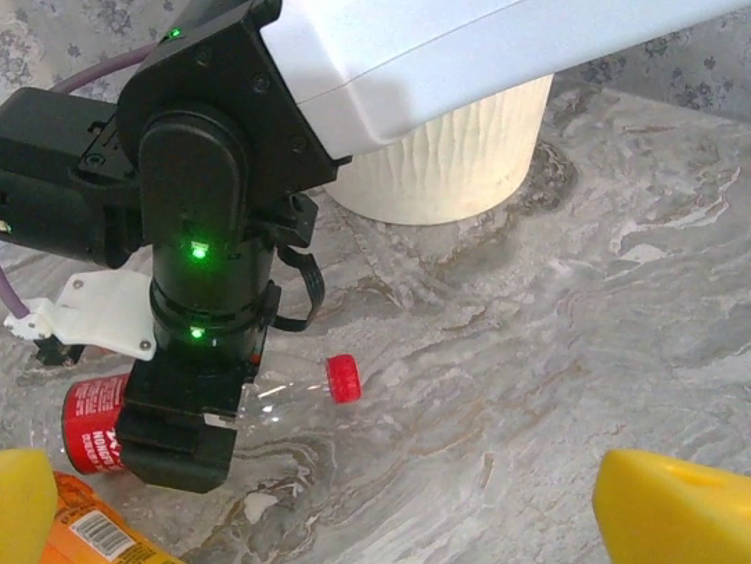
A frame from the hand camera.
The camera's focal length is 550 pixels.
Gripper needs to go left or right to reach the orange bottle at pixel x=128, y=560?
Answer: left
Tell me whether the hand should shift up or down, as the wrist camera sees it, to point at the orange bottle at pixel x=128, y=560.
Answer: down
how far forward along the tool axis is the orange bottle at pixel x=128, y=560 relative to the finger tips
In cm, please.
Answer: 12.2
